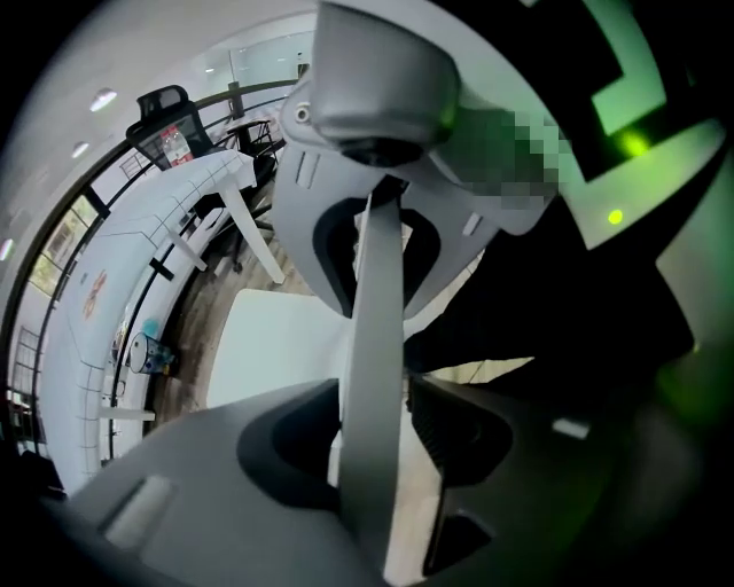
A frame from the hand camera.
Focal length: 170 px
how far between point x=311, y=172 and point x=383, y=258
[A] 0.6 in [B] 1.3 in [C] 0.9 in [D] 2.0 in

[D]

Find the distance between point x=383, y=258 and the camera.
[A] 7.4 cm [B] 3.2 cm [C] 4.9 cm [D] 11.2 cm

[A]

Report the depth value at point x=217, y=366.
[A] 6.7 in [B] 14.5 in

[B]

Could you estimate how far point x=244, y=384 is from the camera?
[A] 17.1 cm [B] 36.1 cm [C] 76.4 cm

[B]

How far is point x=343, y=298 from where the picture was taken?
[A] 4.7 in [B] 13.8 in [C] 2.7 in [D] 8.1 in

[A]

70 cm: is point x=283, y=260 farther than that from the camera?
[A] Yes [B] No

[A]

